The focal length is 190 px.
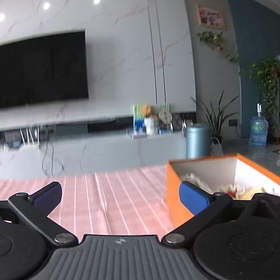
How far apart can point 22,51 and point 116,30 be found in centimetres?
95.9

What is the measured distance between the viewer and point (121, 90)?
181.6cm

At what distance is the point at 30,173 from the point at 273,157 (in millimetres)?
2569

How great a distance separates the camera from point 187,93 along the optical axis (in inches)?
79.11

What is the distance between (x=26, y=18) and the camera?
1.38m

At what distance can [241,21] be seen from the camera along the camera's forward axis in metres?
2.03

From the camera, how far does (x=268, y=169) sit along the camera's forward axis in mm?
1510

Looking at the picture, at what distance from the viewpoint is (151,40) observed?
1798 mm

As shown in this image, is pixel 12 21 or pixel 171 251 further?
pixel 12 21

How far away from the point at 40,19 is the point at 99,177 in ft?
5.94

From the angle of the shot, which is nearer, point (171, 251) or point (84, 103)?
point (171, 251)

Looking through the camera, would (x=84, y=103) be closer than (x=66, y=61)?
No

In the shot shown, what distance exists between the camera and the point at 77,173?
63.16 inches

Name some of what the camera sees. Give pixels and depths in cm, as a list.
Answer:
- pink cloth (114,197): 50.2 cm

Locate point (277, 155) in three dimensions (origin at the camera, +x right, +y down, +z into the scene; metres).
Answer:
(1.677, 0.184, 1.814)

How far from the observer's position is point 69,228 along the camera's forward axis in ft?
1.18

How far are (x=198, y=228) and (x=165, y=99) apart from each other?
196.1cm

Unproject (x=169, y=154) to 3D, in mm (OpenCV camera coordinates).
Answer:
(285, 136, 1806)
